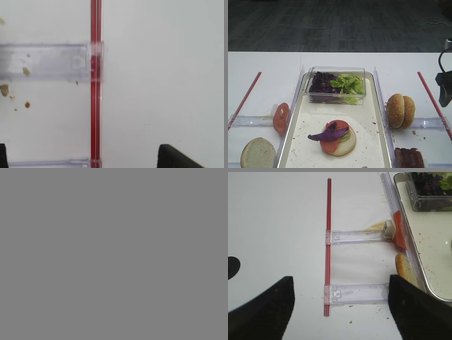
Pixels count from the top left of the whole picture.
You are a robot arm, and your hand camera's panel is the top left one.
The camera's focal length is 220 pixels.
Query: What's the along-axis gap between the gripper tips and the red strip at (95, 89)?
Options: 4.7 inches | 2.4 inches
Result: 4.7 inches
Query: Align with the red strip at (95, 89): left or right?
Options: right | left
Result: right
